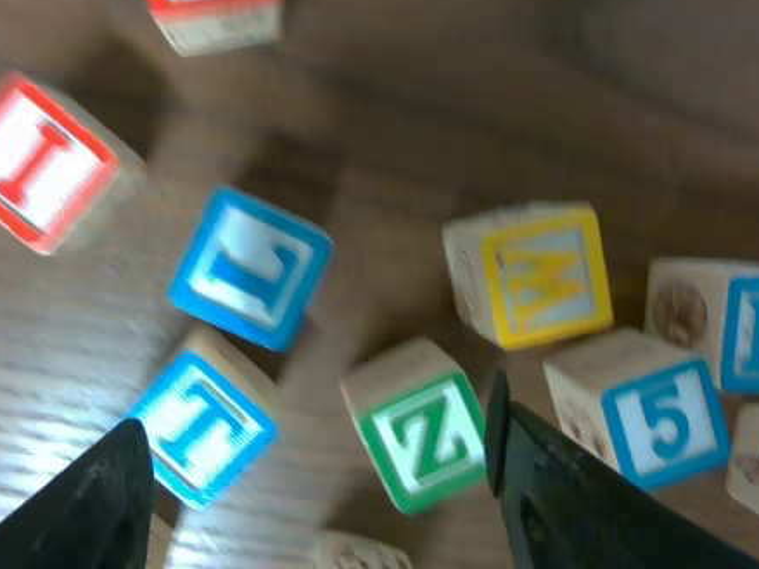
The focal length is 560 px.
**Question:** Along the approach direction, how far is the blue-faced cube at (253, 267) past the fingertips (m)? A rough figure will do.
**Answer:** Still 0.05 meters.

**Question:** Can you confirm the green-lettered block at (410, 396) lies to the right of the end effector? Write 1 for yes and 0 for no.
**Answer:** 1

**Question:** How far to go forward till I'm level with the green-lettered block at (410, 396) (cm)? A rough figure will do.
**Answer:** About 4 centimeters, forward only.

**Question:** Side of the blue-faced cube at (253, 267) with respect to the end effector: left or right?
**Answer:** Pretty sure it's left.

